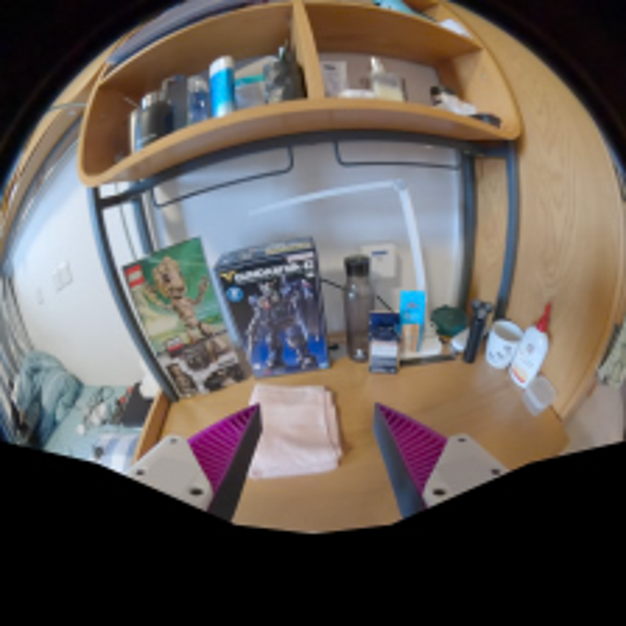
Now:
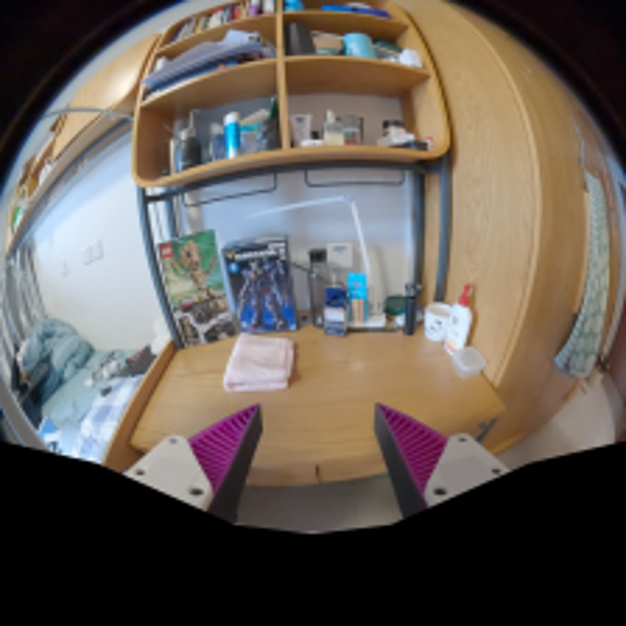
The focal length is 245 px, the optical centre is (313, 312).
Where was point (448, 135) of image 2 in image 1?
[517, 116]
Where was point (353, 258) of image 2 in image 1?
[396, 266]
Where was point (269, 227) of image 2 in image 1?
[283, 227]
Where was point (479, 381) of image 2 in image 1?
[548, 415]
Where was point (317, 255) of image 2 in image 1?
[357, 267]
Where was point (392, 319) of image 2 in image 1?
[447, 343]
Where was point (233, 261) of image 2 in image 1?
[233, 284]
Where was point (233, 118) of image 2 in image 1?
[223, 65]
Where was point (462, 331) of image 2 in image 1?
[537, 360]
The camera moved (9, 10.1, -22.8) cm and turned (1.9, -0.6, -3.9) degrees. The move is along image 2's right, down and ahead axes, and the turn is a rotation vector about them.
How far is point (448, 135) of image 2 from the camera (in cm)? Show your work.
In image 1: (517, 116)
Lens distortion: too large to triangulate
Depth by eye ~ 42.5 cm
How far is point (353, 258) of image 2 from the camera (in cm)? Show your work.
In image 1: (396, 266)
Lens distortion: small
Without the rotation = (396, 266) rotated by (-1.9, 0.6, 3.9) degrees = (401, 280)
Shift in x = 401 - 353 = 48 px
Pixels from centre = 401 - 313 = 88 px
Depth = (focal length * move right - pixels from centre * move ahead) / shift = (245 * 9 - 88 * (-22.8)) / 48 = (2205 - (-2006.4)) / 48 = 4211.4 / 48 = 87.7 cm
